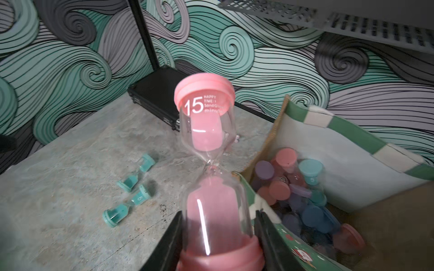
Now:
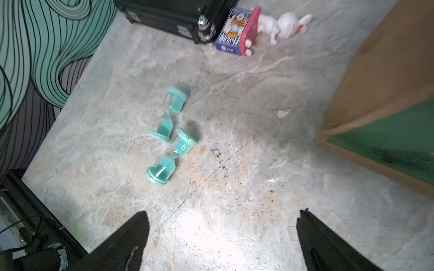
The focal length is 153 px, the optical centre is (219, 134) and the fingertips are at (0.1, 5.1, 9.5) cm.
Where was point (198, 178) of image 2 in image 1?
[142, 226]
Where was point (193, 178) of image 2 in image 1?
[138, 226]
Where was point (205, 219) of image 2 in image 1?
[136, 264]
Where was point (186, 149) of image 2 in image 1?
[141, 201]
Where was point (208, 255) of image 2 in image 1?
out of view
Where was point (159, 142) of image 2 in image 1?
[121, 191]
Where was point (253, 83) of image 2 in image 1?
[201, 164]
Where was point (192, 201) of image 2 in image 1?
[131, 246]
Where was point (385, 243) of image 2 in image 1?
out of view
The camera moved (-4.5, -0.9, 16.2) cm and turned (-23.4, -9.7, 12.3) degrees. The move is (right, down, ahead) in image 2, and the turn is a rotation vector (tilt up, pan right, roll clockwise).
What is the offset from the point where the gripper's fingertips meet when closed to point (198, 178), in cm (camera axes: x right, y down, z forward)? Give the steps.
Match in image 1: (142, 226)
Lens distortion: small, but non-square pixels can throw off triangulation
Depth ≈ 28.9 cm
Right of the camera ≈ -4.0 cm
Down from the camera ≈ 7.8 cm
Offset = (right, down, depth) - fingertips = (-4.0, 7.8, 28.9) - (0.1, 5.1, 9.5) = (-4.1, 2.7, 19.4) cm
If I closed now, would that point be between the fingertips? no
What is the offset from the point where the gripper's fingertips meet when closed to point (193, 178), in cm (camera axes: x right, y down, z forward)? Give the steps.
Match in image 1: (138, 226)
Lens distortion: small, but non-square pixels can throw off triangulation
Depth ≈ 29.1 cm
Right of the camera ≈ -5.0 cm
Down from the camera ≈ 8.0 cm
Offset = (right, down, depth) - fingertips = (-5.0, 8.0, 29.1) - (0.1, 5.1, 9.5) = (-5.1, 2.9, 19.6) cm
If I closed now, would that point be between the fingertips? no
